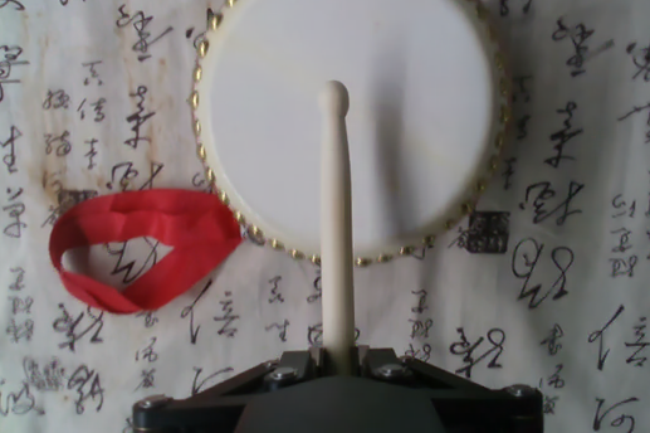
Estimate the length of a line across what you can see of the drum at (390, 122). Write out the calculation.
True span ≈ 16.2 cm
Opposite edges: (192, 122), (508, 122)
Apparent span = 508 − 192 = 316 px
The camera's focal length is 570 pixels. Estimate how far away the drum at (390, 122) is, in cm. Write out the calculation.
Depth = focal length × true span / apparent span = 570 × 16.2 / 316 = 29.2 cm
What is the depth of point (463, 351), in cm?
42.2
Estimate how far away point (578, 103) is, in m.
0.387
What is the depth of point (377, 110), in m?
0.282
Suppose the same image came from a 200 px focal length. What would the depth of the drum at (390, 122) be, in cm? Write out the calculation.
Depth = focal length × true span / apparent span = 200 × 16.2 / 316 = 10.3 cm
